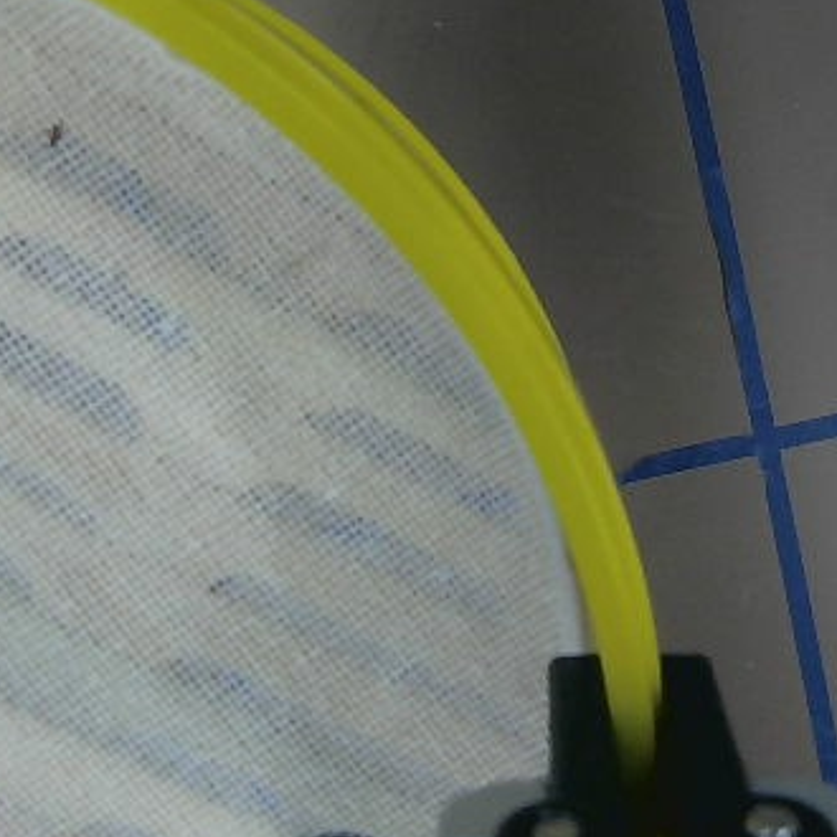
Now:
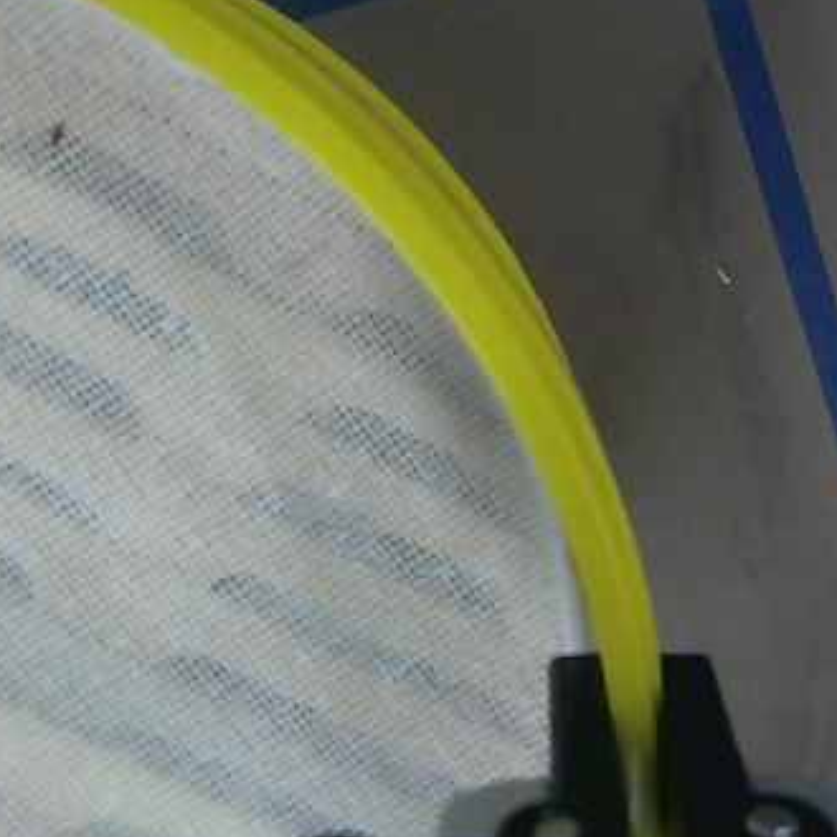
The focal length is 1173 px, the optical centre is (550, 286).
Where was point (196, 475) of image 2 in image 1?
moved
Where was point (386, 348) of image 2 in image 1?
moved
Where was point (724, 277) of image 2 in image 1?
hidden
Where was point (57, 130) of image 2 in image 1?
moved
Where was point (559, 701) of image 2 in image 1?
on the gripper
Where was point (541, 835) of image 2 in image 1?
on the gripper
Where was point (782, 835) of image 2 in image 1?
on the gripper
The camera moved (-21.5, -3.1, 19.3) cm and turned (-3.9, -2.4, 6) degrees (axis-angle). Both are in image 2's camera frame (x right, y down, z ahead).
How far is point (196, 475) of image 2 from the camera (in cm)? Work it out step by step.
In image 1: it moved, so can't triangulate
Depth by eye: about 18.1 cm
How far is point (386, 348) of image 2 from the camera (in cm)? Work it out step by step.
In image 1: it moved, so can't triangulate
Depth by eye: about 17.6 cm
